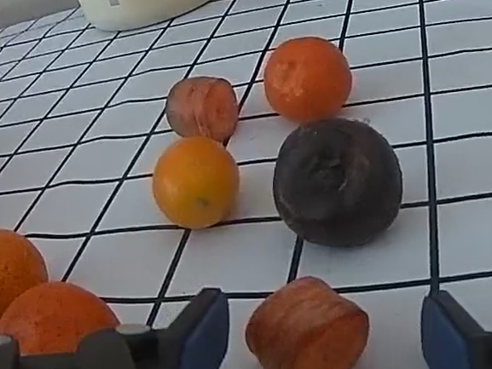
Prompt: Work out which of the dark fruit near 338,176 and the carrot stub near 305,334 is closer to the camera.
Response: carrot stub

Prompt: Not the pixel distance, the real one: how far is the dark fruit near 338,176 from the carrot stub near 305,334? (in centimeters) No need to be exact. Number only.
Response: 6

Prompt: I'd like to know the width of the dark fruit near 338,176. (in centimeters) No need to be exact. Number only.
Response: 4

